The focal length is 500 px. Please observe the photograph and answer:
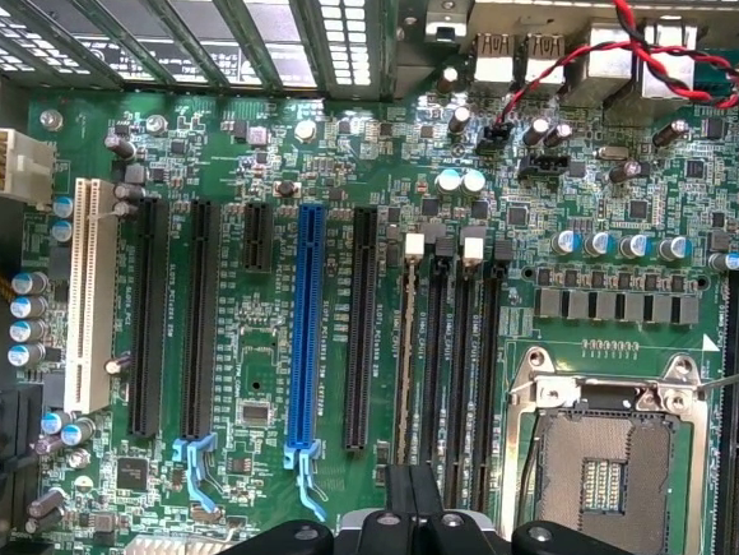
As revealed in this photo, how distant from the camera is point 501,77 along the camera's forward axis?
18.1 cm

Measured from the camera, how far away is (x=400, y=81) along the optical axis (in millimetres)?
195

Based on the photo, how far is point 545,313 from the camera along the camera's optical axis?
7.44 inches

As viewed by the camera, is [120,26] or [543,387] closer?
[120,26]

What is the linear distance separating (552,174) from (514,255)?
3.5cm

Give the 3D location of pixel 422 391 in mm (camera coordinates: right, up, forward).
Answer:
(20, -44, 193)

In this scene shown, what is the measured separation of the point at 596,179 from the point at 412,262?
0.265 ft

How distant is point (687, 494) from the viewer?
0.19m

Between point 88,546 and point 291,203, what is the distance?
0.16 meters

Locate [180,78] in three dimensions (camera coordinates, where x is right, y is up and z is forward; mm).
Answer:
(-72, 75, 191)

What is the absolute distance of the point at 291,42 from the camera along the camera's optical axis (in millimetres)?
158

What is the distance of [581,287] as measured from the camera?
19.3 cm

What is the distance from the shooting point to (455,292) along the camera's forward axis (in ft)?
0.63

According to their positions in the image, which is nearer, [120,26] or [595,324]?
[120,26]

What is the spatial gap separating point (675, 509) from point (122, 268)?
0.24 meters

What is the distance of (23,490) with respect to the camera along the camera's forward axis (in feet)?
0.62
